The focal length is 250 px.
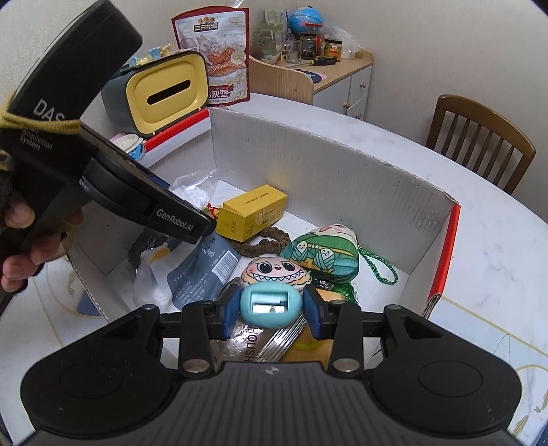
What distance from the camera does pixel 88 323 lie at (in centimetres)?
20.8

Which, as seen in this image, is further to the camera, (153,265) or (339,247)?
(339,247)

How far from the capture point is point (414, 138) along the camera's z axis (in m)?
0.956

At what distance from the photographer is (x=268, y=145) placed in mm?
256

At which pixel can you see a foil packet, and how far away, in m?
[251,339], 0.160 m

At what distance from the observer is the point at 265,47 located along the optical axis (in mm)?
623

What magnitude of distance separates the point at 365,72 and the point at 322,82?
40.7 centimetres

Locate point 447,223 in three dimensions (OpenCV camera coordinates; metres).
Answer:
(0.134, -0.005, 0.162)

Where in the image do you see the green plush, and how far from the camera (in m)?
[325,254], 0.204 m

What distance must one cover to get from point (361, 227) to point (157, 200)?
19.7cm

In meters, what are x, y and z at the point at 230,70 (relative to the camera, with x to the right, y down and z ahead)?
(-0.086, -0.332, 0.459)

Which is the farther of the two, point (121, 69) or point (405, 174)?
point (121, 69)

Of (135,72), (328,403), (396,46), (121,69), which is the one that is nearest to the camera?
(328,403)

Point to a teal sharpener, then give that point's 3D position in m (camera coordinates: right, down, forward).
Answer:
[270,303], at (0.000, 0.039, 0.133)

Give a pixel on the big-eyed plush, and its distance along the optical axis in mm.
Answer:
[274,271], 186 mm

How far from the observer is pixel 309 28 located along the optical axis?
733 mm

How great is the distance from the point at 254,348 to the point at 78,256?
0.156 meters

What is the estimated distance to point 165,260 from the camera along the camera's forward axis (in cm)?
18.5

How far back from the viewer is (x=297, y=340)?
0.161m

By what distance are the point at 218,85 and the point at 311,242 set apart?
1.438ft

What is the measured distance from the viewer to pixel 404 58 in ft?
2.454
